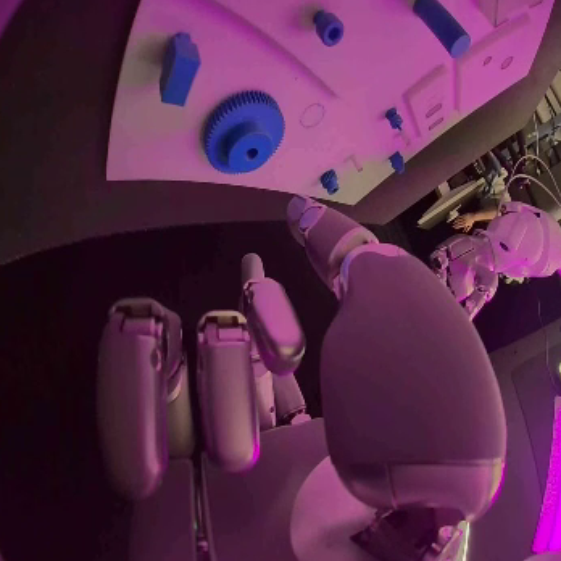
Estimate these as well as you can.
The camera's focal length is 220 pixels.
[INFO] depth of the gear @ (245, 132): 13.5 centimeters
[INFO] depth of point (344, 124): 19.4 centimeters
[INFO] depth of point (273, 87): 13.2 centimeters
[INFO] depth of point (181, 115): 12.0 centimeters
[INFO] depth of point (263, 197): 27.1 centimeters
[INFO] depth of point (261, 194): 26.1 centimeters
